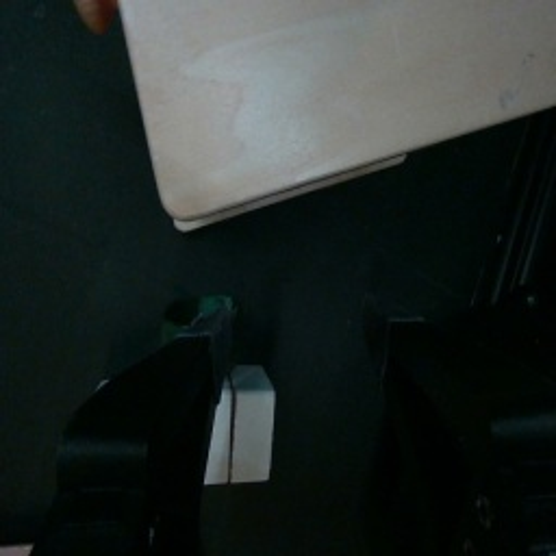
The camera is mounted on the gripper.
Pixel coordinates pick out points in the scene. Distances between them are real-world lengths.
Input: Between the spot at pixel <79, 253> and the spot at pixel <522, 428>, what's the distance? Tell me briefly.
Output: 0.191 m
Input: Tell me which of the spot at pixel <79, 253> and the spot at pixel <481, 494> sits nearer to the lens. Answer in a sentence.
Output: The nearer one is the spot at pixel <481, 494>.
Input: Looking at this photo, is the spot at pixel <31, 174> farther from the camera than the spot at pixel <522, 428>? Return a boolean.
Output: true
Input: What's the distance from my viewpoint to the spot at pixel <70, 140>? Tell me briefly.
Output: About 0.172 m.
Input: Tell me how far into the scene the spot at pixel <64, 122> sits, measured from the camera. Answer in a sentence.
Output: It's roughly 0.171 m from the lens.
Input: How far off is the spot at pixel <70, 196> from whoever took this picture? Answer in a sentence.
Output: It's about 0.174 m away.
